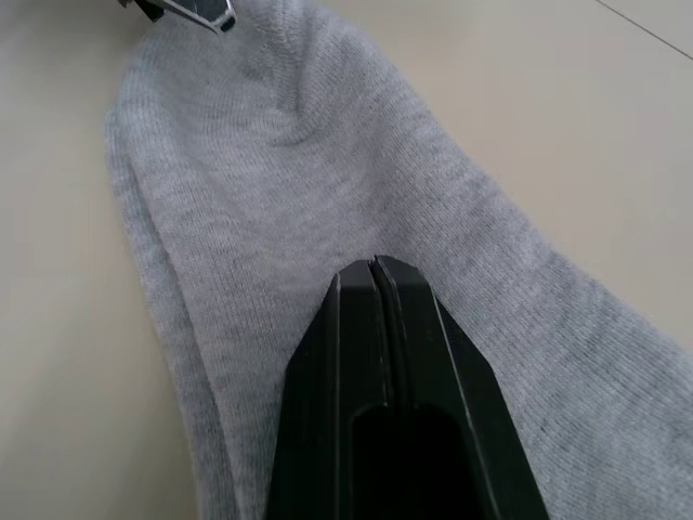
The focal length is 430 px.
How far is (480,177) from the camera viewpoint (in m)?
0.104

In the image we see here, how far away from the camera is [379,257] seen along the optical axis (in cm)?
8.3

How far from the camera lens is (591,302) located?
0.082 m

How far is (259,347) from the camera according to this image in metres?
0.081

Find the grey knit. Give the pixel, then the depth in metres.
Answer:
(249,173), 0.111 metres

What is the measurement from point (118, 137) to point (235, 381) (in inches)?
3.04

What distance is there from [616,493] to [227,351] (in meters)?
0.071

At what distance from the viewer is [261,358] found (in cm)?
7.9

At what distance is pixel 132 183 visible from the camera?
0.345 feet

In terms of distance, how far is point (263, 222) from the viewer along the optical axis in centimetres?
10.3

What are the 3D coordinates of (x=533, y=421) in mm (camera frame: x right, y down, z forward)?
(33, 30, 75)

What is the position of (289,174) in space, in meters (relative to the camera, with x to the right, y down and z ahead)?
(-0.015, -0.022, 0.112)

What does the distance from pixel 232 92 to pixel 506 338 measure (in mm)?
103

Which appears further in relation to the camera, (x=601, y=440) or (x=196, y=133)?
(x=196, y=133)

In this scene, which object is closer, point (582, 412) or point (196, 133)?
point (582, 412)

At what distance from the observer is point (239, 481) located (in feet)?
0.222

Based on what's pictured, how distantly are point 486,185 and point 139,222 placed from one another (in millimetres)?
83
